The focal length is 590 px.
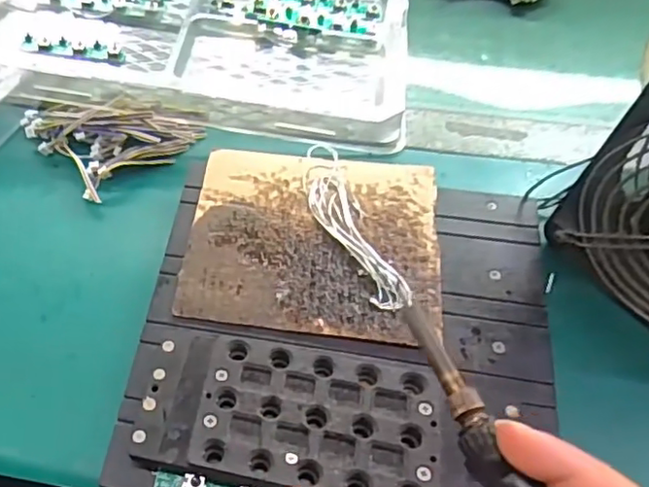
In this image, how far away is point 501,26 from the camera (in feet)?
2.122

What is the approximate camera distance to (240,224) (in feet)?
1.382

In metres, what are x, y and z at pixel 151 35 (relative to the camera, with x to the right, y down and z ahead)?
(-0.159, -0.190, 0.535)

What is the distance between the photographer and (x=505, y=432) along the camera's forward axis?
22.2 centimetres

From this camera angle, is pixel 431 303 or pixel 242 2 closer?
pixel 431 303

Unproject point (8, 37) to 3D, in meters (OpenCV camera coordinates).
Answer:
(-0.282, -0.186, 0.498)

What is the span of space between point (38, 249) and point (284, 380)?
0.219 meters

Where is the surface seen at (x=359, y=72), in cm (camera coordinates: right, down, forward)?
(2.6, -14.7, 54.6)

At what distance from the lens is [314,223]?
16.81 inches

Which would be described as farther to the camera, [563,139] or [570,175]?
[563,139]

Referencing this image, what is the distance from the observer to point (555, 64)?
61.5 cm

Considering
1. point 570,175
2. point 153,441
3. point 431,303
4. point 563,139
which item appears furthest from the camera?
point 563,139

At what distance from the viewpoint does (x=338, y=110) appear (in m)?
0.510

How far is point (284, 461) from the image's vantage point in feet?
1.027

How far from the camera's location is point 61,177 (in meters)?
0.462

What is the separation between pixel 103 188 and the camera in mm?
460

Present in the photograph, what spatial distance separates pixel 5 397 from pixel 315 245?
0.233 m

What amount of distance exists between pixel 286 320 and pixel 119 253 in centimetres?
14.2

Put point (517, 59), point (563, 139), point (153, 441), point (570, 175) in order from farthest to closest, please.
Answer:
point (517, 59) → point (563, 139) → point (570, 175) → point (153, 441)

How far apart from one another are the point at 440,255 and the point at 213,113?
0.755 feet

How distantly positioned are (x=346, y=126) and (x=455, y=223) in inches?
5.44

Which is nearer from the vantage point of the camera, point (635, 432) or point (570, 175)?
point (635, 432)

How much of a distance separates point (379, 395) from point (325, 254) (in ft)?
0.351
